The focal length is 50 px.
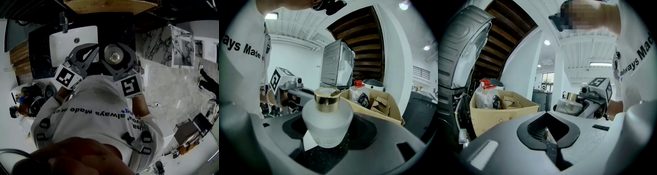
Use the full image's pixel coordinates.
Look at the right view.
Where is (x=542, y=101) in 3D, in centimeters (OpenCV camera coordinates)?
(-11.4, 34.1, 118.5)

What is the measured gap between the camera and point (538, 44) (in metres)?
0.819

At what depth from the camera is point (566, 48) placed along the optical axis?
1643 mm

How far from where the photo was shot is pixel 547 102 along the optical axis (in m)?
1.446

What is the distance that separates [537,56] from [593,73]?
405.1cm

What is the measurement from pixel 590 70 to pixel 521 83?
136.68 inches

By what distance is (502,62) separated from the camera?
1296 millimetres

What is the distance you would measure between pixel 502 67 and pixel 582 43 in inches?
110.86

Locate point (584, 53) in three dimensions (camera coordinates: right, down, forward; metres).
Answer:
(1.489, -1.370, 1.601)

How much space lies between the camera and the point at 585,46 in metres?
1.278

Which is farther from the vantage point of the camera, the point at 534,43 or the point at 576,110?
the point at 534,43

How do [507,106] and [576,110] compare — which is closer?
[576,110]

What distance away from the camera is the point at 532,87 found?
0.735 meters

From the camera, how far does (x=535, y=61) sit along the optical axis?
2.513ft

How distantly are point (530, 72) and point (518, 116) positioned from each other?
598mm

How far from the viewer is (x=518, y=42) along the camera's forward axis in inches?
39.44

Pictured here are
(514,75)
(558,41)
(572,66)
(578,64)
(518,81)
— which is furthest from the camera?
(572,66)
